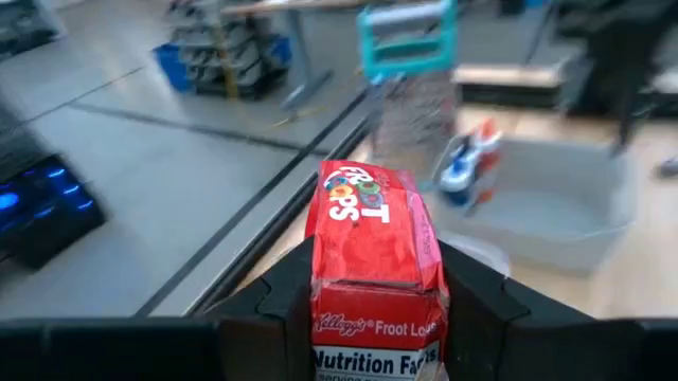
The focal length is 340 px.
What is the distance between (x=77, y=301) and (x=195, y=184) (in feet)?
2.921

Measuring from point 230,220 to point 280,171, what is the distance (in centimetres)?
45.2

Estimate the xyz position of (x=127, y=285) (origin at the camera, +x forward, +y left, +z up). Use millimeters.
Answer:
(1661, 1047, -448)

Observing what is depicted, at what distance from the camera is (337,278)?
7.9 centimetres

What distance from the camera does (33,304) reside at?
1673mm

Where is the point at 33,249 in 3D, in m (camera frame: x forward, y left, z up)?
(1.820, 1.655, -0.298)

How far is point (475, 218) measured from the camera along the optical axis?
0.452m

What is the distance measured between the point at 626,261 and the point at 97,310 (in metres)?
1.933

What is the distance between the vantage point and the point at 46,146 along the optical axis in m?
1.868

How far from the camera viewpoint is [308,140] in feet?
7.889

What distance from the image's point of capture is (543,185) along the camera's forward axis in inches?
17.94

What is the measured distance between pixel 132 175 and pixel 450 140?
2.593m

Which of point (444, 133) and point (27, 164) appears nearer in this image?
point (444, 133)

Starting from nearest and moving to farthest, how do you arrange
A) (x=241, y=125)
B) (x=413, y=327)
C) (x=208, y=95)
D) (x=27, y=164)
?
(x=413, y=327) → (x=27, y=164) → (x=241, y=125) → (x=208, y=95)

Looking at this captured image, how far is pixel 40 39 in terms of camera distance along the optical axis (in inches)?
180.32

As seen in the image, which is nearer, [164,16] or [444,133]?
[444,133]

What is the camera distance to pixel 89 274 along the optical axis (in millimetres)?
1763

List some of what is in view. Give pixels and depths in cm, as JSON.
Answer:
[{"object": "small red cardboard cereal box", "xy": [373, 266], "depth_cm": 8.2}]
